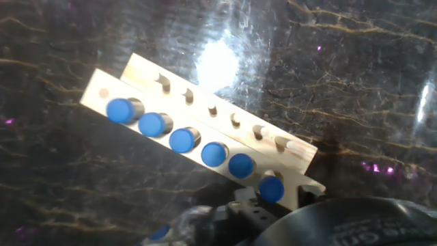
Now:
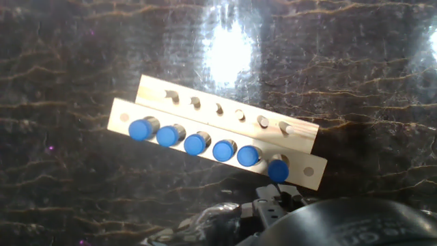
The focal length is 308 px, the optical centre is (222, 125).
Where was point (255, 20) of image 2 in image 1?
[270, 21]
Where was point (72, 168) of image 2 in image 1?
[29, 143]
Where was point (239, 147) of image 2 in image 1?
[232, 154]
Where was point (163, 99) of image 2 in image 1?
[152, 84]
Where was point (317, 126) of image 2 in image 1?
[315, 149]
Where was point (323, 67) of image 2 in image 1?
[332, 88]
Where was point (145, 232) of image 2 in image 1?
[101, 231]
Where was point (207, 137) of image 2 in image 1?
[197, 136]
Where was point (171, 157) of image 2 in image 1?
[148, 152]
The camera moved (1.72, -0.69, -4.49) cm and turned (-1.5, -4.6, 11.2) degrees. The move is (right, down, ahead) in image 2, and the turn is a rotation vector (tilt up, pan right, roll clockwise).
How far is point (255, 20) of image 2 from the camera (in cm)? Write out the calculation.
Same point in image 1: (270, 21)
Lens distortion: small
Corrected for the turn = (270, 21) rotated by (1.5, 4.6, -11.2) degrees = (274, 1)
Disparity in x = 274 - 255 = 19 px
Pixels from centre = 274 - 222 = 52 px
Depth = (focal length × move right - pixels from centre × move ahead) / disparity = (308 × 1.72 - 52 × (-4.49)) / 19 = (529.76 - (-233.48)) / 19 = 763.24 / 19 = 40.2 cm
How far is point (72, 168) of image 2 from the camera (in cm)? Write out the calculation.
Same point in image 1: (29, 143)
Lens distortion: small
Corrected for the turn = (29, 143) rotated by (1.5, 4.6, -11.2) degrees = (68, 167)
Disparity in x = 68 - 72 = -4 px, too small to triangulate
Depth by eye ≈ 42.9 cm
